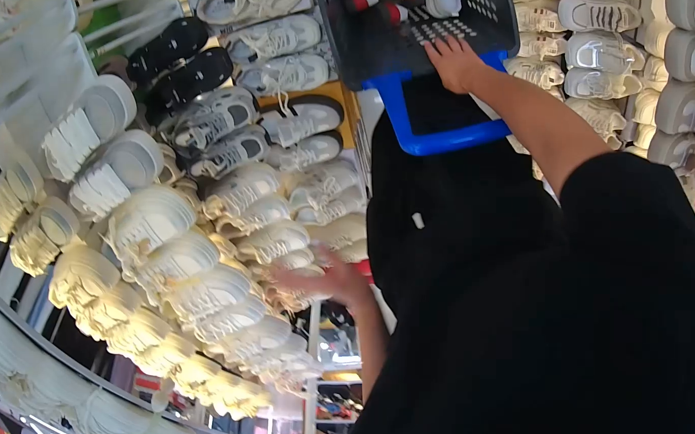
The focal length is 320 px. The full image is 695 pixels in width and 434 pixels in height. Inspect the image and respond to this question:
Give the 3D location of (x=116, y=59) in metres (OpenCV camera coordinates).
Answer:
(-0.480, -0.301, 0.447)

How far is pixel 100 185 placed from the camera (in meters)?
0.361

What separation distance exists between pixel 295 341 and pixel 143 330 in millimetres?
394

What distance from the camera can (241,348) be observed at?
2.302 ft

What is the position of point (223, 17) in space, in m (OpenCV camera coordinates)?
(-0.266, -0.401, 0.515)

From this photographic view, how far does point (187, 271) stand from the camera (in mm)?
516

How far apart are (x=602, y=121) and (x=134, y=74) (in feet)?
3.687

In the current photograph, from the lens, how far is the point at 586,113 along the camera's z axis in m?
0.595

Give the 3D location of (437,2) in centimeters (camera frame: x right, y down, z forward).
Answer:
(22.1, -54.7, 64.2)

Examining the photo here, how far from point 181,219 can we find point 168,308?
0.927ft

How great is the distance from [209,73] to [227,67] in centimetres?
4.0

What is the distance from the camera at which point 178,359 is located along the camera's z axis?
0.642 metres

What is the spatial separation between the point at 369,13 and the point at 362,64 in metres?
0.265

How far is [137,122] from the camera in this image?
0.521 m

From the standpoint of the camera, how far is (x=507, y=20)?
0.490m

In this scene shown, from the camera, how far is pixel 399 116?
1.622 ft

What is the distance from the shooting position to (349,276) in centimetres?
48.1
